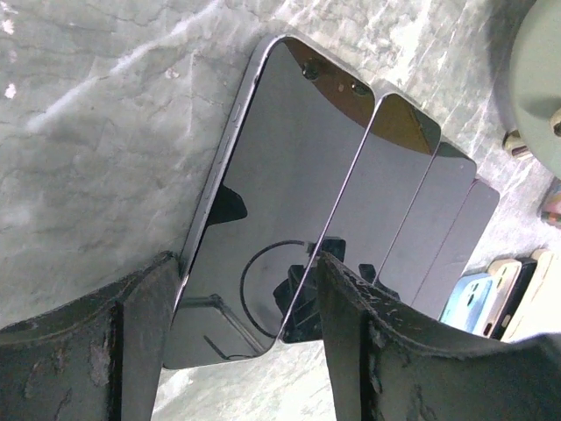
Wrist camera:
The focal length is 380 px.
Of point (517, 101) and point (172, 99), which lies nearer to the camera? point (172, 99)
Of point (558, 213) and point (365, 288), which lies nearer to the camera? point (365, 288)
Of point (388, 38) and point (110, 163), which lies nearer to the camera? point (110, 163)
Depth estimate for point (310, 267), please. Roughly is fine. ~20 centimetres
